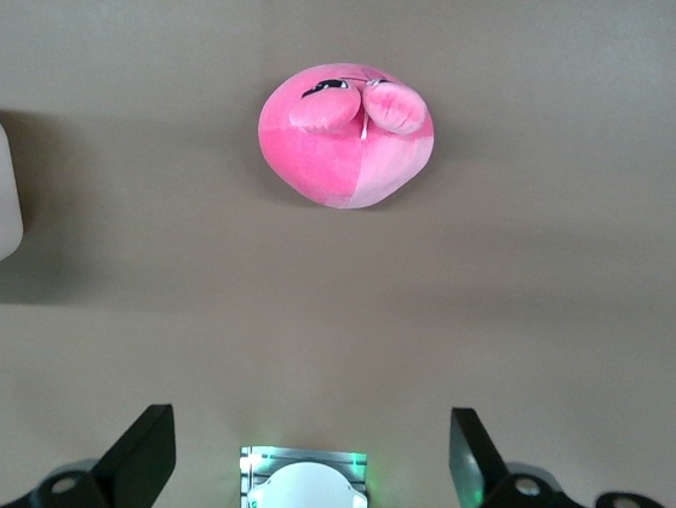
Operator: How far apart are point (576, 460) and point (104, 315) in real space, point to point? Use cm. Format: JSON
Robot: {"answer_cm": 74.1}
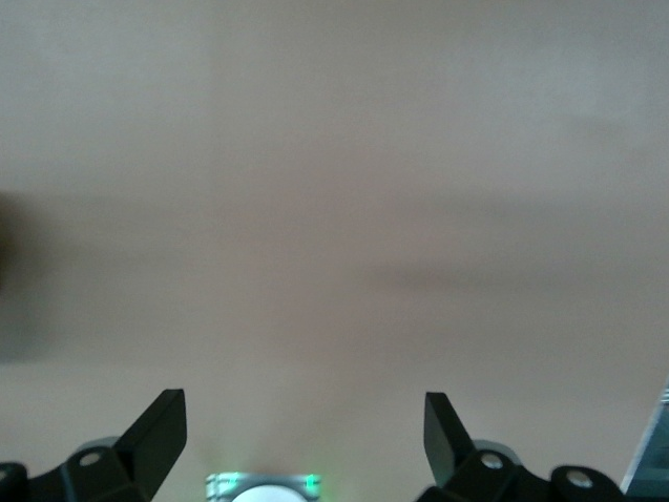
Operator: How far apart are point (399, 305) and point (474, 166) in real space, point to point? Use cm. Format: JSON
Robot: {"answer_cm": 22.3}
